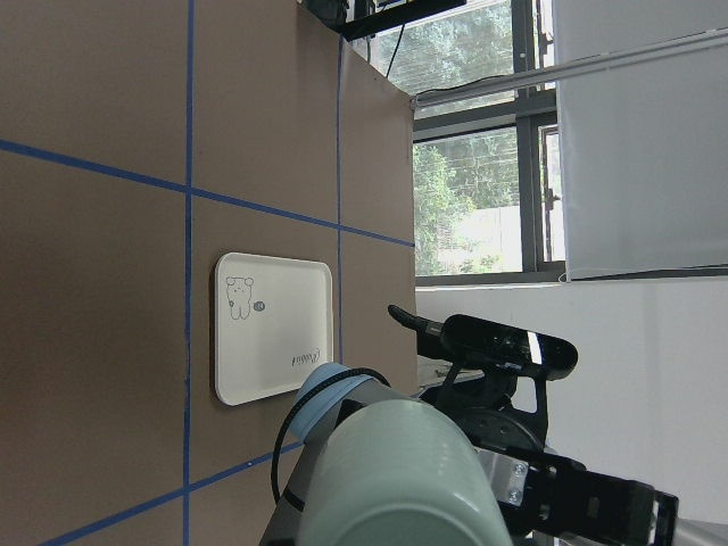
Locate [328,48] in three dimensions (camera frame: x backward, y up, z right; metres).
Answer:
(-1.055, 0.454, -0.072)

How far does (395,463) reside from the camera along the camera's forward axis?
158 mm

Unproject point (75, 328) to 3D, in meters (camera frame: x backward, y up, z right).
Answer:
(-0.568, -0.057, -0.310)

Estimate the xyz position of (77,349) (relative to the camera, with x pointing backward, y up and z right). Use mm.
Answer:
(-569, -80, -309)

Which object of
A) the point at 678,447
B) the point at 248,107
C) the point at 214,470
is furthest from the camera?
the point at 678,447

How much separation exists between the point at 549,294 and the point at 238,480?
1869mm

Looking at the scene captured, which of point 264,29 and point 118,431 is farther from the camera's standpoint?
point 264,29

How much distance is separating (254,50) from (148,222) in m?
0.366

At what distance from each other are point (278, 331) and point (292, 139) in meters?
0.341

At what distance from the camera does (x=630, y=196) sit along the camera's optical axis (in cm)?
226.5

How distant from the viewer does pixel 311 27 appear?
3.289 feet

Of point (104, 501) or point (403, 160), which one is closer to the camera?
point (104, 501)

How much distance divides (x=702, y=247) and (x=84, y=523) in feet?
7.633

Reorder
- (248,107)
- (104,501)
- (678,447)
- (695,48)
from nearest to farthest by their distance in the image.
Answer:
(104,501) → (248,107) → (695,48) → (678,447)

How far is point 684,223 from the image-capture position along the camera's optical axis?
2.167 meters

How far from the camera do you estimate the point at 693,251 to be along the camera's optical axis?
215.0 centimetres

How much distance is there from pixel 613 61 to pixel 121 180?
1118mm

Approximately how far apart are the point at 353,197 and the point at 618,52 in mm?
709

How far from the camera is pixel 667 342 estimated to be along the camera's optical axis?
2.105m

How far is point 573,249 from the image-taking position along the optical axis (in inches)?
93.37

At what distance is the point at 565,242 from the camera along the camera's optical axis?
7.870 feet

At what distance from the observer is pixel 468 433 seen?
0.334m

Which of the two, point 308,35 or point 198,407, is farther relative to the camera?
point 308,35
